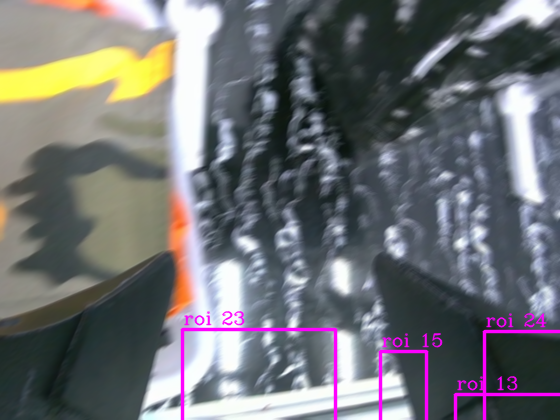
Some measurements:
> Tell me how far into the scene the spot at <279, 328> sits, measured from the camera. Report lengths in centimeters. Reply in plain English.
The distance from the camera to the spot at <279, 328> is 41.3 cm.
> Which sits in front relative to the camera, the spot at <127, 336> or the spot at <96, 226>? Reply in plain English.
For the spot at <127, 336> versus the spot at <96, 226>, closer to the camera is the spot at <127, 336>.
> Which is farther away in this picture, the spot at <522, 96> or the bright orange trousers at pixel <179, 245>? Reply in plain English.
Between the spot at <522, 96> and the bright orange trousers at pixel <179, 245>, the object deeper in the scene is the spot at <522, 96>.
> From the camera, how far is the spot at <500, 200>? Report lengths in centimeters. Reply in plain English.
The spot at <500, 200> is at a depth of 58.1 cm.
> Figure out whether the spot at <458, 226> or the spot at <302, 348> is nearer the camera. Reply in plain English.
Between the spot at <302, 348> and the spot at <458, 226>, the one closer to the camera is the spot at <302, 348>.
